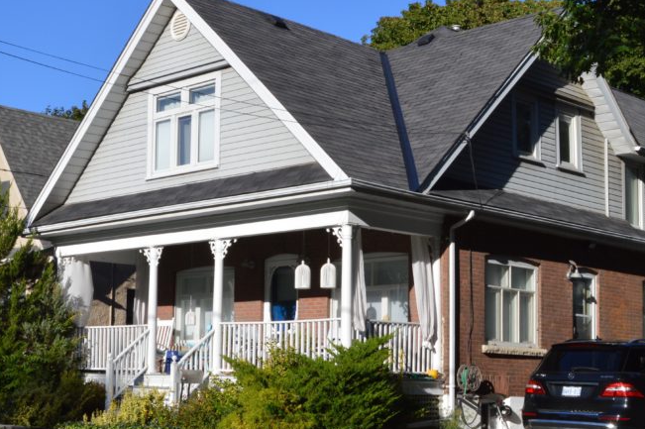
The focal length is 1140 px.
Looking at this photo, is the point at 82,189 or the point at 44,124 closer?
the point at 82,189

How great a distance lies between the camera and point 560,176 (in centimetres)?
2398

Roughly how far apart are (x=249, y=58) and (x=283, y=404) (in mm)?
6976

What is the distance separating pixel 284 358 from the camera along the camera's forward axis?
59.1ft

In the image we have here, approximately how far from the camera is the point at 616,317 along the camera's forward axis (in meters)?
24.5

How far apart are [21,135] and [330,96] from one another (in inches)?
486

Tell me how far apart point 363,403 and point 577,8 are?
6485 millimetres

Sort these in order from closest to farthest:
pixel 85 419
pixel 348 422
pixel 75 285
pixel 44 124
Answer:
pixel 348 422 < pixel 85 419 < pixel 75 285 < pixel 44 124

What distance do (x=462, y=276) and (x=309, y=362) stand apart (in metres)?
4.32

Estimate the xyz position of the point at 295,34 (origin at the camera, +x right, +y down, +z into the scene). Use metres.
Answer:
(-0.57, -3.87, 24.47)

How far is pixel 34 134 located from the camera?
1226 inches

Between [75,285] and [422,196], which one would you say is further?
[75,285]

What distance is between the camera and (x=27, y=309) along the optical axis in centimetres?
2244

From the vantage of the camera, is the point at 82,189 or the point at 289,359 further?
the point at 82,189

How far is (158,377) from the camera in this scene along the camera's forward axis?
20.7 meters

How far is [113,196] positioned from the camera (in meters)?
24.1

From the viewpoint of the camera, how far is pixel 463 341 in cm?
2044

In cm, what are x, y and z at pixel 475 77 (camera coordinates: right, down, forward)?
(301, -271, 2272)

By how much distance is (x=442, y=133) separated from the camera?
2096cm

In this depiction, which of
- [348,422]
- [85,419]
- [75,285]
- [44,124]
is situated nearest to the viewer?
[348,422]

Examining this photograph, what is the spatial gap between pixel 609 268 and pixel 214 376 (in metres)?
9.46

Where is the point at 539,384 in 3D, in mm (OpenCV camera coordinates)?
(3134, 2464, 16722)

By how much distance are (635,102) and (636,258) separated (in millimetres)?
6350
